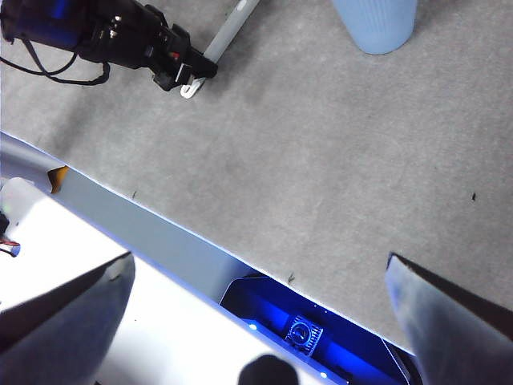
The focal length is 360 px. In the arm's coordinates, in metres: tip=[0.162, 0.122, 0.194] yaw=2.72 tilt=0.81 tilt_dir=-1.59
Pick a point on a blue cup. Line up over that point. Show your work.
Blue cup: at (378, 24)
Where the gripper would land: (348, 299)
Error right in the picture ≈ 0.051 m
Error up in the picture ≈ 0.207 m
Picture right, in the arm's axes = (cos(yaw), sin(yaw)) = (cos(2.72), sin(2.72)) = (-0.912, 0.409)
Picture up, in the arm's axes = (-sin(yaw), cos(yaw)) = (-0.409, -0.912)
Move = error right · picture right + error up · picture up = 0.051 · (-0.912, 0.409) + 0.207 · (-0.409, -0.912) = (-0.131, -0.168) m
Goal = tip + move = (0.162, 0.122) + (-0.131, -0.168) = (0.031, -0.046) m
Distance to move = √((-0.131)² + (-0.168)²) = 0.213 m
Lined up to begin with (within 0.02 m)? 0.213 ≥ 0.02, so no
